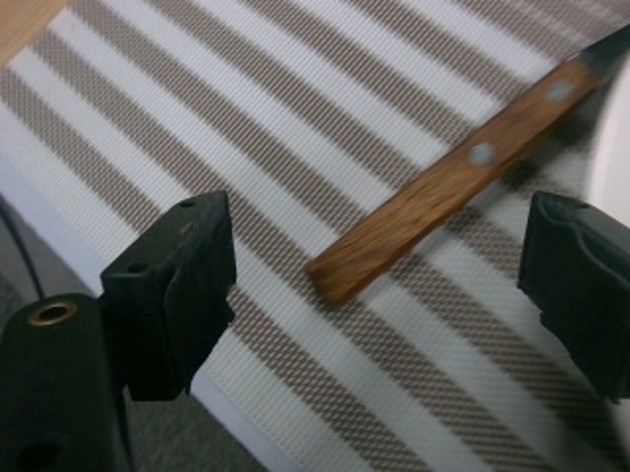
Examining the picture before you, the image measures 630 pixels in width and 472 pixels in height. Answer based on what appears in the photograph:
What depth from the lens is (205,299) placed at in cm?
8.9

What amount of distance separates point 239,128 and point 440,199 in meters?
0.078

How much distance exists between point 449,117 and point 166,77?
0.111 m

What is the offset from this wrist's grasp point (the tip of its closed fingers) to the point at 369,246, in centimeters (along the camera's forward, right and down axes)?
(2.2, -0.2, 0.1)

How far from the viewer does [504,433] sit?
0.116 metres

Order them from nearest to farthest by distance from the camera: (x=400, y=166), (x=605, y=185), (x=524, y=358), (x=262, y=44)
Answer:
(x=605, y=185)
(x=524, y=358)
(x=400, y=166)
(x=262, y=44)

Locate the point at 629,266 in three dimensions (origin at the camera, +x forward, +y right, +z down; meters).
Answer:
(0.067, 0.053, 0.005)

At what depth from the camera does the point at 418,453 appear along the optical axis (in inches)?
4.70

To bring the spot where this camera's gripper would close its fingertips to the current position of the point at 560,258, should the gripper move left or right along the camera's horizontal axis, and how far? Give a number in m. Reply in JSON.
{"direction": "right", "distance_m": 0.031}

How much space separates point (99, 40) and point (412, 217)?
0.153 meters

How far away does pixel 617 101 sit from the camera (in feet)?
0.318

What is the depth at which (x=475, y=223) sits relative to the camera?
133mm

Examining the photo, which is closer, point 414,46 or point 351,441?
point 351,441

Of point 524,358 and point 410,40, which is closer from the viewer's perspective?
point 524,358

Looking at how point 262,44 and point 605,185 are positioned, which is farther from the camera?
point 262,44

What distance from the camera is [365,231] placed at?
133mm

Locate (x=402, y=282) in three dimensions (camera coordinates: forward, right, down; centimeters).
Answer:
(13.3, 2.8, 1.5)

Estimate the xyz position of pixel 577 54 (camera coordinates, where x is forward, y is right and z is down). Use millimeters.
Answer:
(134, 87, -60)

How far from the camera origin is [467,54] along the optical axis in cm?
14.8

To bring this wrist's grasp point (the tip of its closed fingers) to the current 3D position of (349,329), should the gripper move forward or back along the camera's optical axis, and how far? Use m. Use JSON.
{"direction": "forward", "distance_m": 0.023}

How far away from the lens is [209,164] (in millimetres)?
160

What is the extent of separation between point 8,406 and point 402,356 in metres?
0.098

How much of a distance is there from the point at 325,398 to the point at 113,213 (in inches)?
4.05

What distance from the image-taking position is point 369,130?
5.87 inches

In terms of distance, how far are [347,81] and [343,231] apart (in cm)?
5.7

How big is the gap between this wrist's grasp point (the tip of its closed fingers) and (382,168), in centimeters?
4.3

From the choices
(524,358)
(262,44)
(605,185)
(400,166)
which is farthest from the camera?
(262,44)
